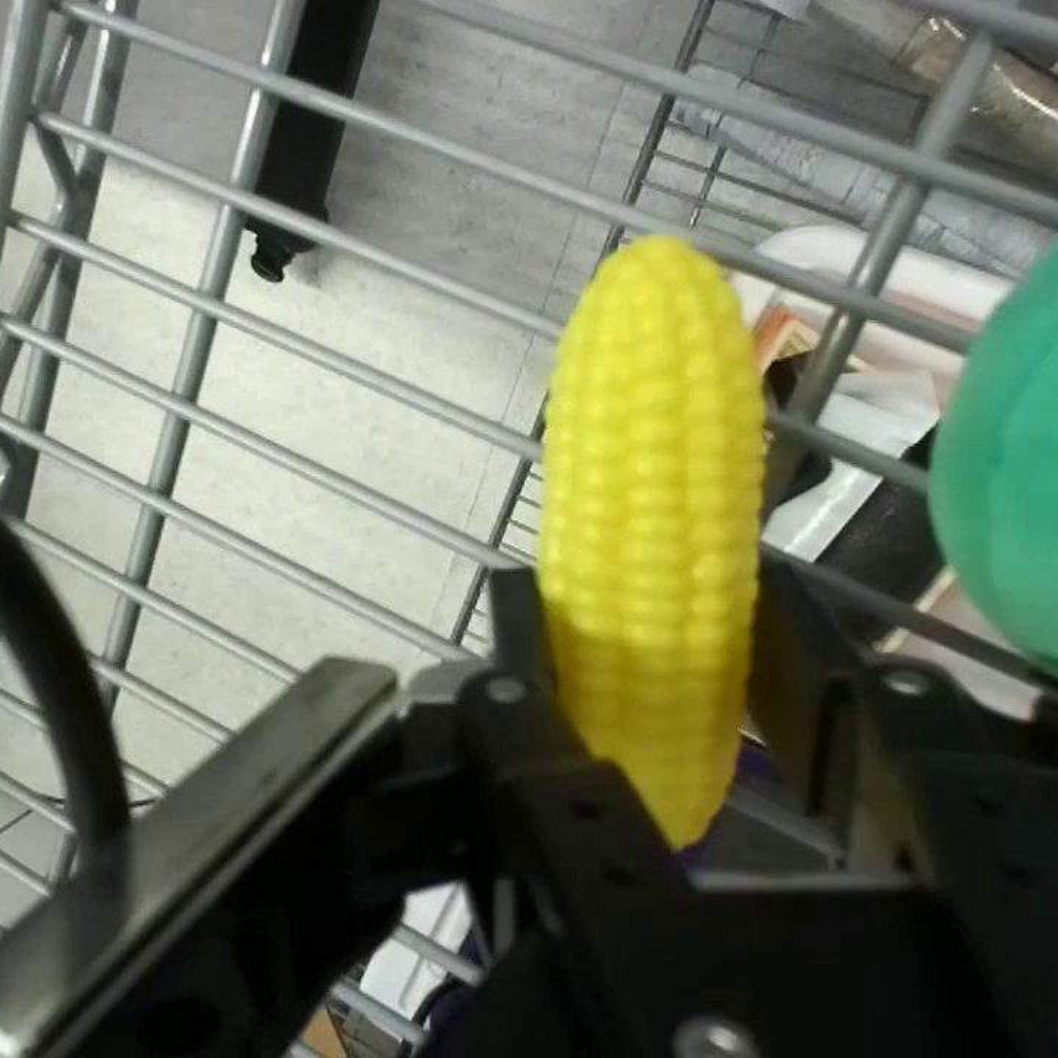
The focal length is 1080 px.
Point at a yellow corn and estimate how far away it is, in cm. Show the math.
Location: (653, 443)
Edge pixels: (541, 535), (755, 546)
Apparent span = sqrt((755 - 541)^2 + (546 - 535)^2) = 214 px
Physical span ≈ 3.1 cm
Distance = focal length * physical span / apparent span = 1080 * 3.1 / 214 = 15.6 cm
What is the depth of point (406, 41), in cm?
89.8
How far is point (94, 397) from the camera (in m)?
1.086
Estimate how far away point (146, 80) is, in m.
0.977
